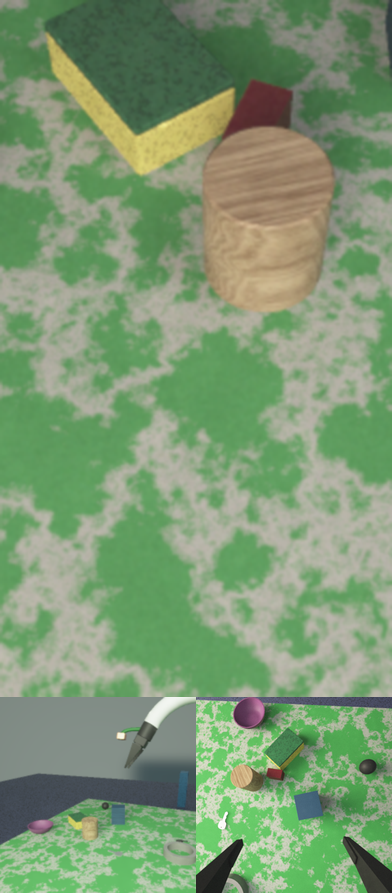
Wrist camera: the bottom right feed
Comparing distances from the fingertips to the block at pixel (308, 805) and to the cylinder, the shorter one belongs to the block.
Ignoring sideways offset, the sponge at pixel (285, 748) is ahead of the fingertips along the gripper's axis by 27.8 cm.
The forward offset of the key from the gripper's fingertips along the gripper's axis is 23.9 cm.
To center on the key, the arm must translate left.
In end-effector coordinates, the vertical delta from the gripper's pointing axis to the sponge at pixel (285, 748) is 7.1 cm up.
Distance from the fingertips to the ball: 29.3 cm.
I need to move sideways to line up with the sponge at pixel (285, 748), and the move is 1.9 cm to the left.
